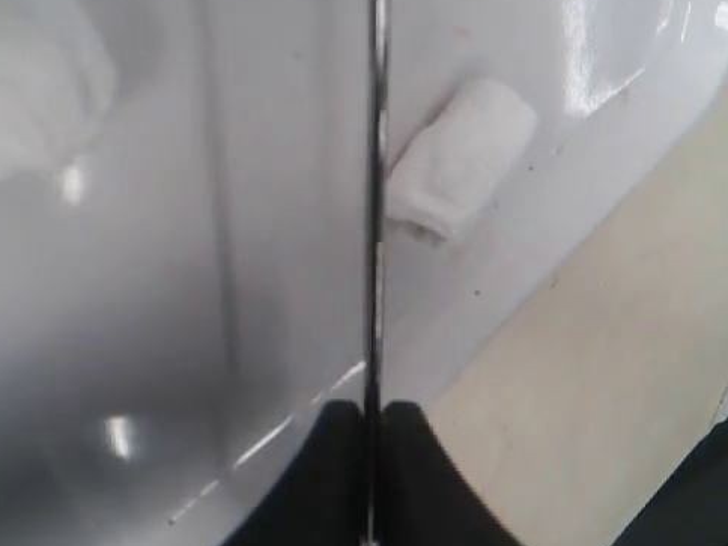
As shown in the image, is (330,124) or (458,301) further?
(458,301)

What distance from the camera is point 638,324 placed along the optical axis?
253mm

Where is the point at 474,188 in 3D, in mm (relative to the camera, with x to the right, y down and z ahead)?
(22, -17, 150)

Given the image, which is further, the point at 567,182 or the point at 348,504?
the point at 567,182

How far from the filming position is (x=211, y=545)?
133mm

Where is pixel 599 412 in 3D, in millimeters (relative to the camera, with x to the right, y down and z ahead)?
(81, 48, 256)

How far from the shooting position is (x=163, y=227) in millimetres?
104

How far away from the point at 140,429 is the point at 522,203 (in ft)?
0.31

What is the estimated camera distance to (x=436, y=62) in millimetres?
132

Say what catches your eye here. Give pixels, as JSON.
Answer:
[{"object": "skewer", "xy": [373, 155]}]

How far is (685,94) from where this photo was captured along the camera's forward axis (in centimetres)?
19.5

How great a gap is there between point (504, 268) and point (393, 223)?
3.8 cm

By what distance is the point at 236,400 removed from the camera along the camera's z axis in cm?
12.7

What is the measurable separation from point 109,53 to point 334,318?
0.06m

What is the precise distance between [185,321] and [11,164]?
1.45 inches

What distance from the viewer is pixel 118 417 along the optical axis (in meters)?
0.11

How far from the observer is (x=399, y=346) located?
0.489 ft

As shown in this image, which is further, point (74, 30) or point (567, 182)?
point (567, 182)
